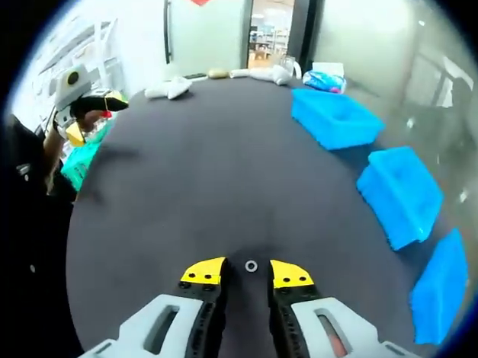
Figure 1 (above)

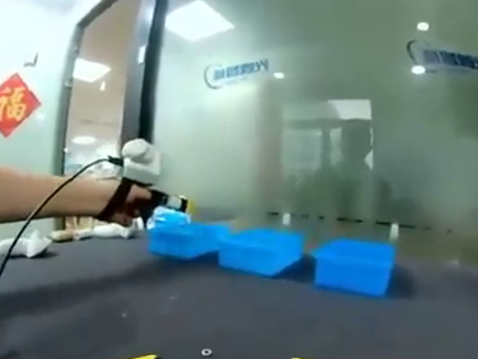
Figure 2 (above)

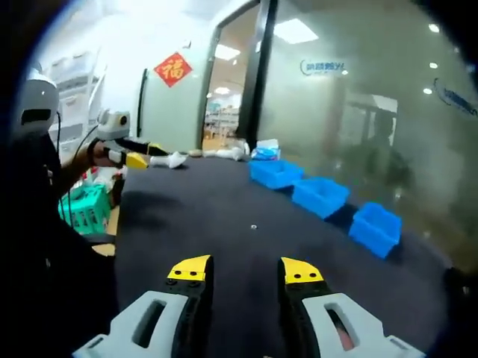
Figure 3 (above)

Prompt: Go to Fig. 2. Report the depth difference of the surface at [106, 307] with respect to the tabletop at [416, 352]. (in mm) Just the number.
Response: 88

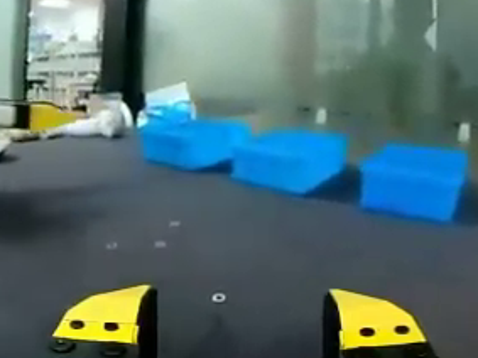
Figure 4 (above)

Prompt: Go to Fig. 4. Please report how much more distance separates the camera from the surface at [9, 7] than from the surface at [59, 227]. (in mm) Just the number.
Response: 1059

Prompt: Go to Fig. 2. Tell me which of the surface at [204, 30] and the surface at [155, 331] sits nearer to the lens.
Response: surface at [155, 331]

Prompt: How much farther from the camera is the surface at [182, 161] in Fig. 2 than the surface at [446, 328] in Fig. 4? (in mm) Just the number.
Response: 758

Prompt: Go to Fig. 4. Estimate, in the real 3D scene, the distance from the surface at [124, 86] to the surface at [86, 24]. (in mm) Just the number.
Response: 566

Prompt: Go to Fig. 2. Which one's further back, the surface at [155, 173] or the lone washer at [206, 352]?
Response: surface at [155, 173]

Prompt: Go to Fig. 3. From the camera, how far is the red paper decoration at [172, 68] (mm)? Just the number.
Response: 1220

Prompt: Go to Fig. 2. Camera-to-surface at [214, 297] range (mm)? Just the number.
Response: 317

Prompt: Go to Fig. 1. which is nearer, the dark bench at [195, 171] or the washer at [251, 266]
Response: washer

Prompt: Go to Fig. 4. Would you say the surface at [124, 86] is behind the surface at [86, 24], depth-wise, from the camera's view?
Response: nope

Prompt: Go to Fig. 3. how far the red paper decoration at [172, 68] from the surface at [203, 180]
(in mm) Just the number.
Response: 1607

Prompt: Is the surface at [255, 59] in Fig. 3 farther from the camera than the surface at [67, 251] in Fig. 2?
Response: yep

